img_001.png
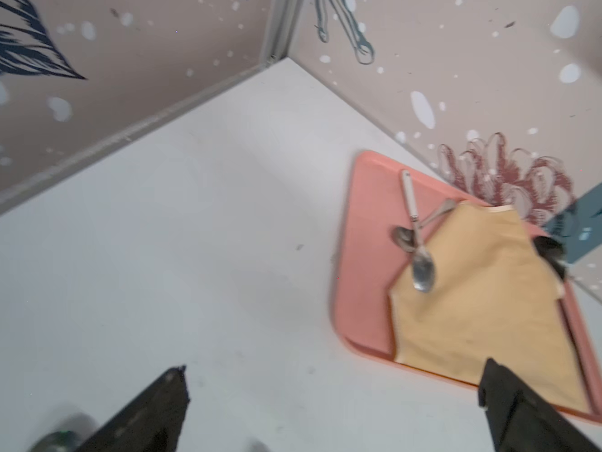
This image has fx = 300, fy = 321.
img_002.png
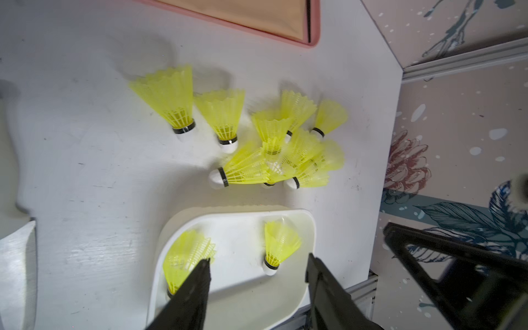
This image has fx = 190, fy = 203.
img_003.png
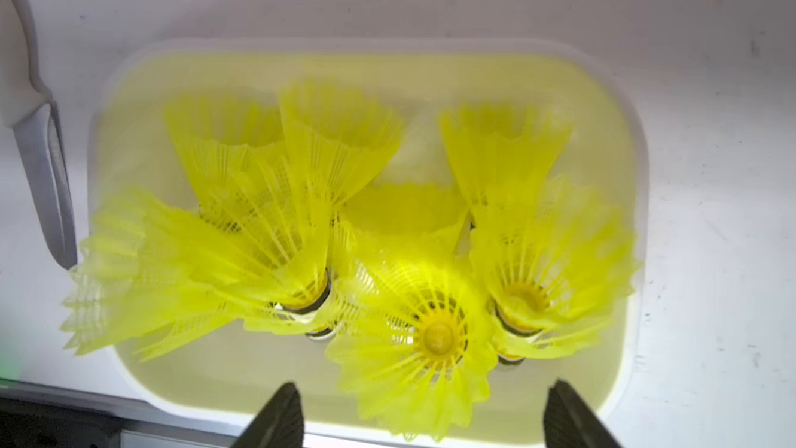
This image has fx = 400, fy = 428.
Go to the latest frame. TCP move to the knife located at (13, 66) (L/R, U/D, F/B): Left by 0.249 metres, up by 0.033 metres, forward by 0.183 metres.
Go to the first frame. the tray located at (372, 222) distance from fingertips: 0.303 metres.
